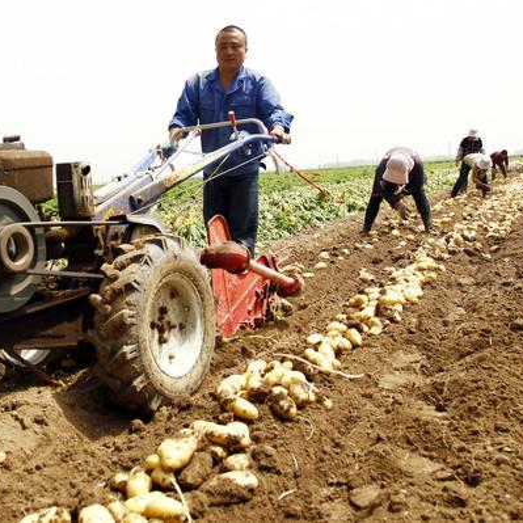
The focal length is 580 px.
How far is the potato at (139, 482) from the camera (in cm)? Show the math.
Endpoints: (137, 467), (137, 497)
True size ≈ 10.6 cm
Apparent size = 497 − 467 = 30 px
Depth = focal length × true size ÷ apparent size = 580 × 10.6 ÷ 30 = 204.9 cm
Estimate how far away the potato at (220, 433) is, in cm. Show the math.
Endpoints: (190, 427), (249, 429)
True size ≈ 24.2 cm
Apparent size = √((249 − 190)² + (429 − 427)²) = 59 px
Depth = focal length × true size ÷ apparent size = 580 × 24.2 ÷ 59 = 237.9 cm
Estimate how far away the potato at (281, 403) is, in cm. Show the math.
Endpoints: (272, 388), (293, 420)
True size ≈ 17.9 cm
Apparent size = √((293 − 272)² + (420 − 388)²) = 38 px
Depth = focal length × true size ÷ apparent size = 580 × 17.9 ÷ 38 = 273.2 cm
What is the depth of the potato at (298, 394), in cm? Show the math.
Endpoints: (299, 384), (299, 407)
True size ≈ 11.2 cm
Apparent size = 407 − 384 = 23 px
Depth = focal length × true size ÷ apparent size = 580 × 11.2 ÷ 23 = 282.4 cm
